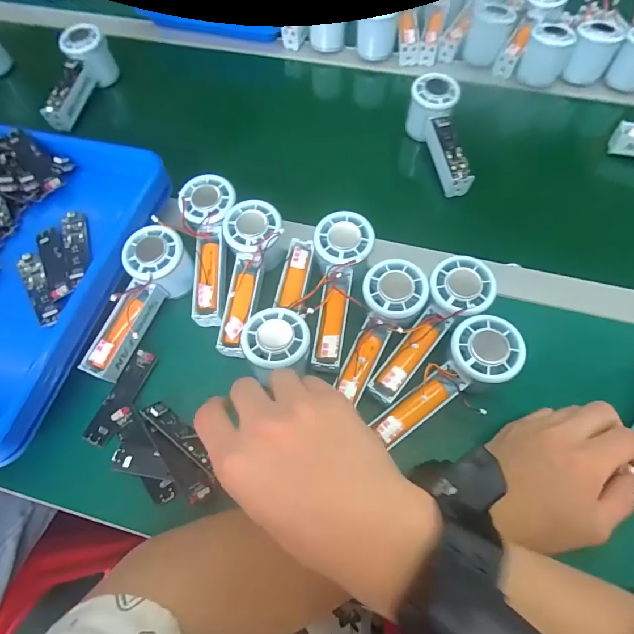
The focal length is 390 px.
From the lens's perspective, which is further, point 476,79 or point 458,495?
point 476,79

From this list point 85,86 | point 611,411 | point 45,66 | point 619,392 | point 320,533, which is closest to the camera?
point 320,533

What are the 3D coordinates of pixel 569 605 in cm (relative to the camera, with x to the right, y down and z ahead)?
(13.0, 14.9, 20.2)

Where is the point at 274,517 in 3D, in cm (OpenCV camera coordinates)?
(-2.1, 10.2, 19.9)

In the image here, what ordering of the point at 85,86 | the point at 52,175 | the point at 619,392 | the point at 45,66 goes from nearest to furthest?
the point at 619,392 → the point at 52,175 → the point at 85,86 → the point at 45,66

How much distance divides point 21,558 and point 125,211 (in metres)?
0.47

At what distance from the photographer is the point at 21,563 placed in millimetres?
519

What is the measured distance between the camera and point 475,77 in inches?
22.72

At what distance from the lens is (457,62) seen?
0.58m

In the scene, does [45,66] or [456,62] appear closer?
[456,62]

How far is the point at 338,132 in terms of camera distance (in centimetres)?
68.9

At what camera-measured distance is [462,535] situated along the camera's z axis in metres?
0.19

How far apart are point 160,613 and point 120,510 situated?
21.4 centimetres

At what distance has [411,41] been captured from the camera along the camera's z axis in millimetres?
556

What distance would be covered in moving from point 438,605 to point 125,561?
0.22 meters

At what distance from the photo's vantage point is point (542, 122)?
0.59 m

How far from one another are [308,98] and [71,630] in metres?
0.72

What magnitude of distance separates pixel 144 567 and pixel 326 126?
0.67 metres

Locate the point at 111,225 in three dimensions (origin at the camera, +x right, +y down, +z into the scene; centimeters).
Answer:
(-21.6, -9.6, 41.3)

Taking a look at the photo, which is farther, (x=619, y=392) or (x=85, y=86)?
(x=85, y=86)

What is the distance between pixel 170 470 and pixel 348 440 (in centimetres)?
18.8

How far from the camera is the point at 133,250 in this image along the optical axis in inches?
14.58

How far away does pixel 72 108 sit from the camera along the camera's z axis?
1.763ft
